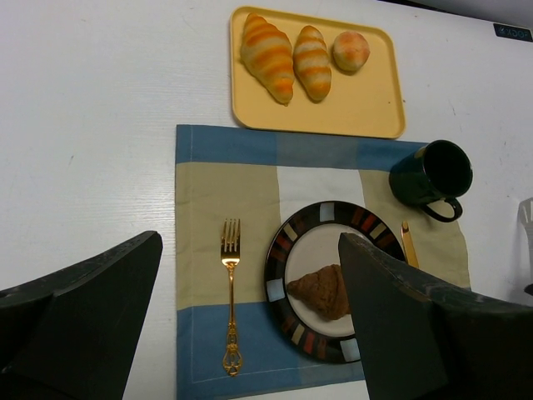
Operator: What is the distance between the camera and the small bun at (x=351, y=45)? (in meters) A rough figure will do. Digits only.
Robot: 0.54
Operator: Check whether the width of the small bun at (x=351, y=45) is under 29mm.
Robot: Nope.
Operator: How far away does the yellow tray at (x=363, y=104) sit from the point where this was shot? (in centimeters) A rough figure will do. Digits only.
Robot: 57
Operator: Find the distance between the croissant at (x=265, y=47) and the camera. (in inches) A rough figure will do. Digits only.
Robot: 19
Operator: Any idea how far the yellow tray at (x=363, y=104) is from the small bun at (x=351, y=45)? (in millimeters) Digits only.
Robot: 99
